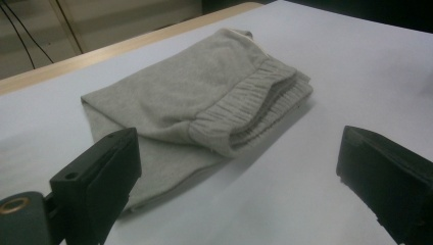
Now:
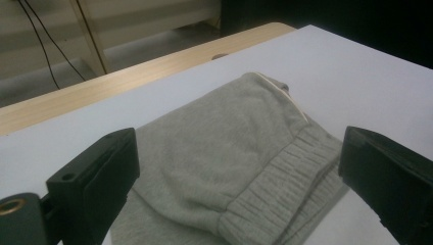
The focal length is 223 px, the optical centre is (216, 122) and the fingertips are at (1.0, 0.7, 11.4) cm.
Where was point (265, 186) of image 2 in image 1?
[229, 101]
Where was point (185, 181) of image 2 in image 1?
[160, 106]
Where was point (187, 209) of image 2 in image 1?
[163, 128]
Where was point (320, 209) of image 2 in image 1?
[279, 118]
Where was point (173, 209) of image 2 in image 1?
[150, 129]
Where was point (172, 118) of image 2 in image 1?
[150, 70]
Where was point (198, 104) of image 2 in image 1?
[174, 58]
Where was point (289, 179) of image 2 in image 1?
[250, 93]
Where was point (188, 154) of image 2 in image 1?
[164, 92]
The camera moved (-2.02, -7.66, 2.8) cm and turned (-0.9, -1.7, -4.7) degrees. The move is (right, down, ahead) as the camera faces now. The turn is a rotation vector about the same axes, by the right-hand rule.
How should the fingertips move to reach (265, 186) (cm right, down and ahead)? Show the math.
Match in image 1: (229, 101)
Lens distortion: small
Corrected for the turn = (229, 101) rotated by (0.9, 1.7, 4.7) degrees = (238, 99)
Shift in y = 99 - 186 = -87 px
Pixels from centre = 99 - 122 = -23 px
Depth = (focal length * move down - pixels from centre * move ahead) / shift = (223 * (-7.66) - (-23) * 2.8) / (-87) = (-1708.18 - (-64.4)) / (-87) = -1643.78 / (-87) = 18.9 cm
Right of the camera = (x - centre x) * depth / focal length = (265 - 216) * 18.9 / 223 = 4.2 cm
Down from the camera = (y - centre y) * depth / focal length = (186 - 122) * 18.9 / 223 = 5.4 cm
From the fingertips = (right, down, depth) - fingertips = (4.2, 5.4, 18.9) - (1.0, 0.7, 11.4) = (3.2, 4.7, 7.5) cm
Between the fingers? no
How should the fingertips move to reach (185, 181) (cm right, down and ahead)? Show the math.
Match in image 1: (160, 106)
Lens distortion: small
Corrected for the turn = (160, 106) rotated by (0.9, 1.7, 4.7) degrees = (169, 98)
Shift in y = 98 - 181 = -83 px
Pixels from centre = 98 - 122 = -24 px
Depth = (focal length * move down - pixels from centre * move ahead) / shift = (223 * (-7.66) - (-24) * 2.8) / (-83) = (-1708.18 - (-67.2)) / (-83) = -1640.98 / (-83) = 19.8 cm
Right of the camera = (x - centre x) * depth / focal length = (185 - 216) * 19.8 / 223 = -2.8 cm
Down from the camera = (y - centre y) * depth / focal length = (181 - 122) * 19.8 / 223 = 5.2 cm
From the fingertips = (right, down, depth) - fingertips = (-2.8, 5.2, 19.8) - (1.0, 0.7, 11.4) = (-3.8, 4.5, 8.4) cm
Between the fingers? no
